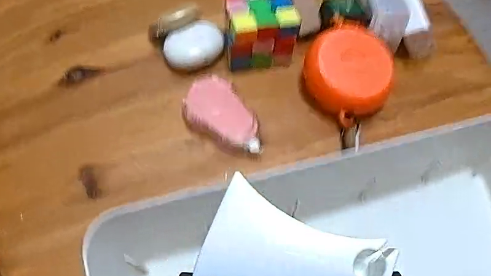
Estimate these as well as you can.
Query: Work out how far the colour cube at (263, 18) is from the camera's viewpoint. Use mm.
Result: 271 mm
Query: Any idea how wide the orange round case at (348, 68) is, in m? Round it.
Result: 0.07 m
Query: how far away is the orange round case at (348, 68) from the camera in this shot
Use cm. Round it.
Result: 28 cm
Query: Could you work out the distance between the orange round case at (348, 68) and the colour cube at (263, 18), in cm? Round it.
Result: 8 cm
